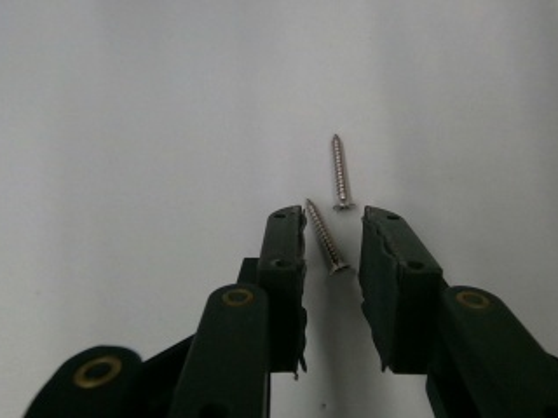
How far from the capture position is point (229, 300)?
0.066 metres

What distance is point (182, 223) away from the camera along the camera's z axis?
12.6cm

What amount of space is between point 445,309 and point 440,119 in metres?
0.079

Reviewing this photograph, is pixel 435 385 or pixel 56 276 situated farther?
pixel 56 276

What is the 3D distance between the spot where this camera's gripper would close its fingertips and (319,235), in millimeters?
8

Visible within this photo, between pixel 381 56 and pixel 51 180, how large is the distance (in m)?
0.121

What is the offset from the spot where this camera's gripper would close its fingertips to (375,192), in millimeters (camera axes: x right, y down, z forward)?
(18, -12, 9)

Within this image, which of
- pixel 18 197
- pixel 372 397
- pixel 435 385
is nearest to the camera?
pixel 435 385

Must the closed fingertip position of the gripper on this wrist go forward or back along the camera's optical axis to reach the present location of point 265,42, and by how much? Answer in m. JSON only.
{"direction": "forward", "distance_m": 0.021}

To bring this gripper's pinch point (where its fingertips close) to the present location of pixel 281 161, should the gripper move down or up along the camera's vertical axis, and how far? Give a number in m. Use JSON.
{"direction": "up", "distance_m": 0.022}

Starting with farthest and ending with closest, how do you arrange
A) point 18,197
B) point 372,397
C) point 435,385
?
1. point 18,197
2. point 372,397
3. point 435,385

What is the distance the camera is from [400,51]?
127 millimetres

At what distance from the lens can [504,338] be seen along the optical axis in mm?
53

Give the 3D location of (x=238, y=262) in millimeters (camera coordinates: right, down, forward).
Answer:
(-13, 17, 122)

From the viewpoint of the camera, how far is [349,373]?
0.113 m

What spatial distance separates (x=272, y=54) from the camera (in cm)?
13.2

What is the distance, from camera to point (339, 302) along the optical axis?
11.6 centimetres

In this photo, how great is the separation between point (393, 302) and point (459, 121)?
7.9 cm

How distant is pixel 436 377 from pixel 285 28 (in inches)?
4.64

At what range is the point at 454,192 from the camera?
0.117m

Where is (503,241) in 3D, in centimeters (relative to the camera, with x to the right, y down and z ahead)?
(6.9, 1.0, 11.3)

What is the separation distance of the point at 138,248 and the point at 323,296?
6.2cm

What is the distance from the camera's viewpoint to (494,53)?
122 mm

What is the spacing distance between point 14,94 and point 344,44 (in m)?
0.120

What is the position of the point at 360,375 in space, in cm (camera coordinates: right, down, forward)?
(2.4, 5.0, 11.2)

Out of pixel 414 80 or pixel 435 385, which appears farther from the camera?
pixel 414 80

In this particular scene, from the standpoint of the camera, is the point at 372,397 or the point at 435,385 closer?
the point at 435,385
